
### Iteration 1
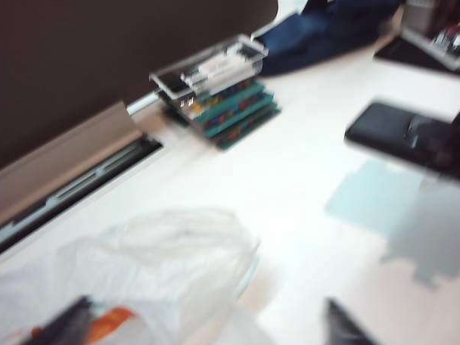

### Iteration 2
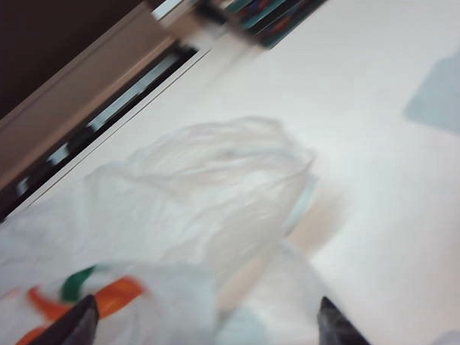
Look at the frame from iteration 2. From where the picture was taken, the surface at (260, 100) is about 359mm away.
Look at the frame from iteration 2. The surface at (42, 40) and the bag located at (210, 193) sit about 347mm from each other.
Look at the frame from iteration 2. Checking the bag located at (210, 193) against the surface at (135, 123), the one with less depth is the bag located at (210, 193).
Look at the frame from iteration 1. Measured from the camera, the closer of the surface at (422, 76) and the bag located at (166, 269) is the bag located at (166, 269).
